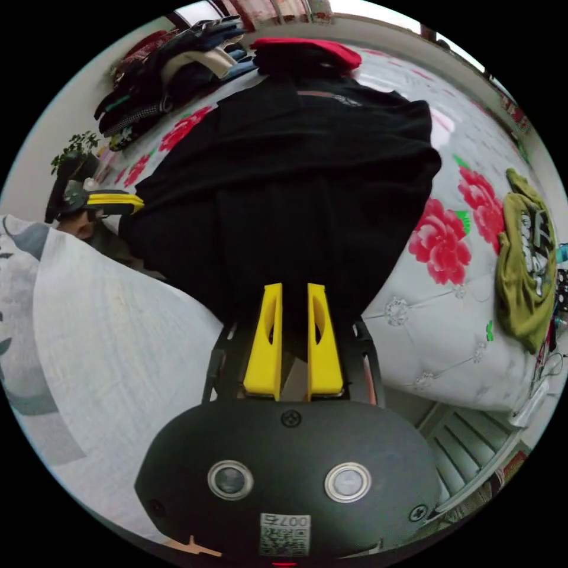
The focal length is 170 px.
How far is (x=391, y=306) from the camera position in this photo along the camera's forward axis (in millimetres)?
198

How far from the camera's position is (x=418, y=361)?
0.18 meters

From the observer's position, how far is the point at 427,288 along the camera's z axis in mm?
189

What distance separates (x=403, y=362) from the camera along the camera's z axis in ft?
0.62

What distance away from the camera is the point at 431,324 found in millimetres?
184

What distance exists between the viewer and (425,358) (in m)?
0.18

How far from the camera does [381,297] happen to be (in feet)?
0.66

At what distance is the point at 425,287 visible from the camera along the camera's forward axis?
0.19 metres
